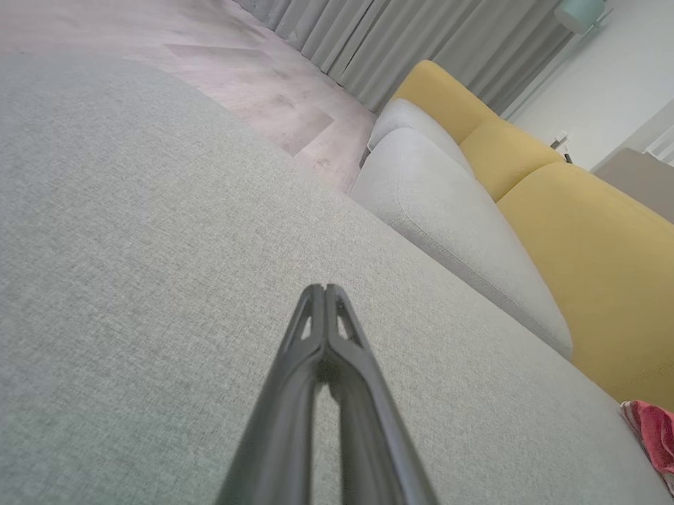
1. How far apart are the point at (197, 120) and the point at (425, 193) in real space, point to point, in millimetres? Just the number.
561
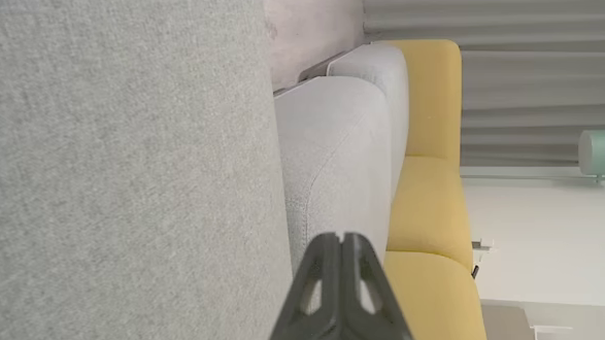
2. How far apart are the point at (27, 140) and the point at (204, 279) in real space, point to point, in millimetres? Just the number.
116
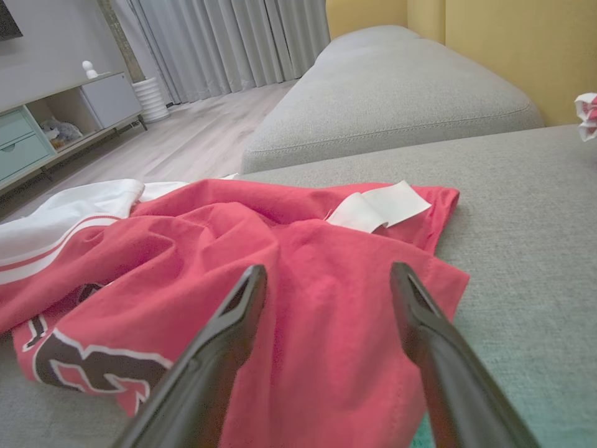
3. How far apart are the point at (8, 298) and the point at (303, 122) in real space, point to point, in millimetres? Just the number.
504
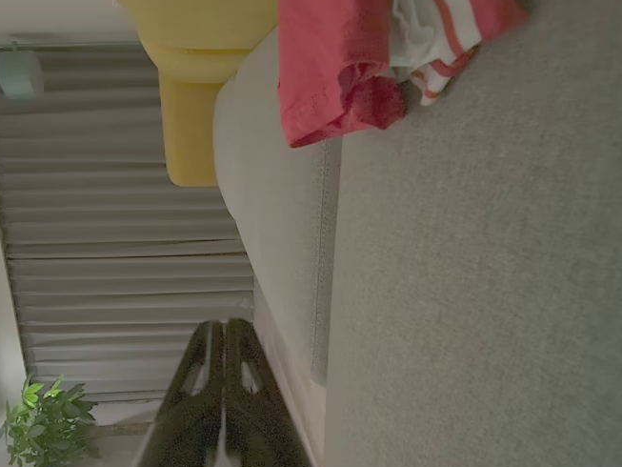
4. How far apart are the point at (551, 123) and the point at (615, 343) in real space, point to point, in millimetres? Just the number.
70
